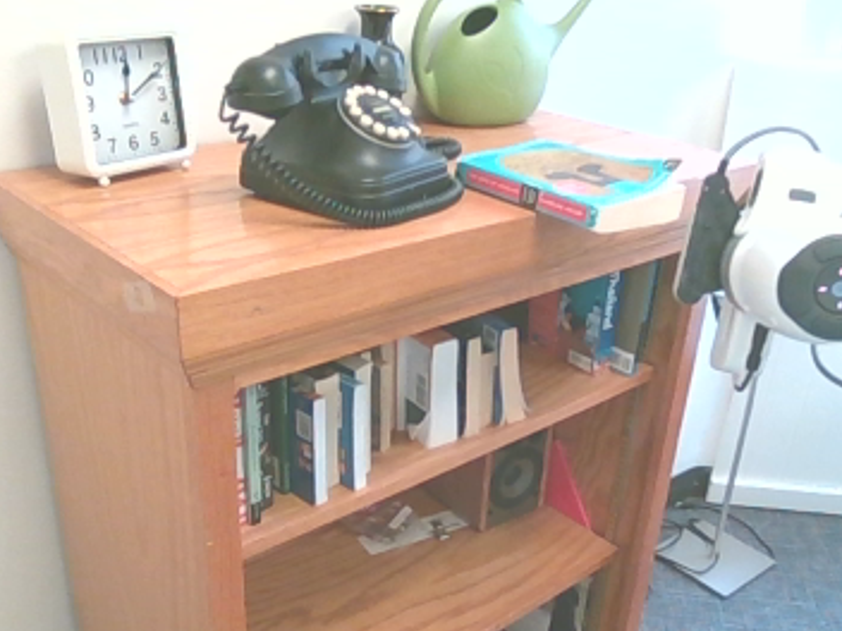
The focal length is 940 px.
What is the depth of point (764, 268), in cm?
64.3
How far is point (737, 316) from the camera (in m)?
0.790
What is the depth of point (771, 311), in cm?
63.9
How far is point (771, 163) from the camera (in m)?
0.739
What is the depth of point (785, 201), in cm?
73.4
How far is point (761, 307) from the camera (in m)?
0.653
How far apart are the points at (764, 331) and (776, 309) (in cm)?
14.9
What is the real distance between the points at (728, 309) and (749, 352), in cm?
5.9
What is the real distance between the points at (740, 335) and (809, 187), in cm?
13.0
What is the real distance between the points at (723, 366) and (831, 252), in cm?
21.4
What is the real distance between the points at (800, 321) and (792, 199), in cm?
16.0
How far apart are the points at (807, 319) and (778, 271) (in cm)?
3.7
